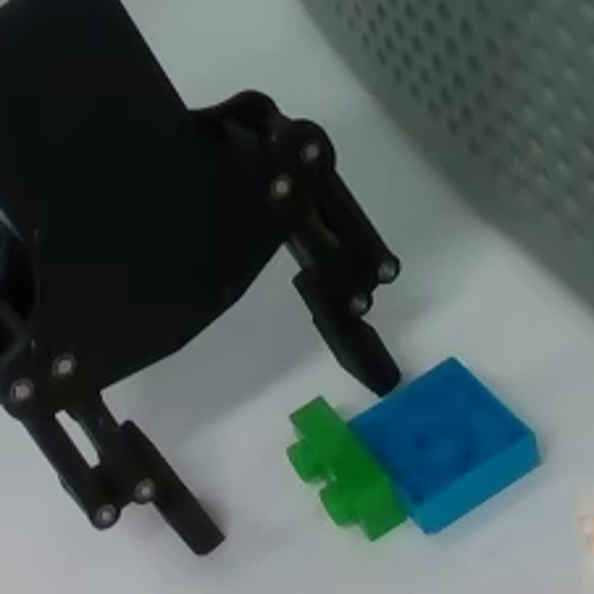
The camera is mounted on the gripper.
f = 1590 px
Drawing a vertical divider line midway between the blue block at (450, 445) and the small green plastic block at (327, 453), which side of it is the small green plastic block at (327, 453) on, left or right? Left
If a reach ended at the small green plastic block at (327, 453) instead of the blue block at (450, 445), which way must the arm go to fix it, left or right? Right
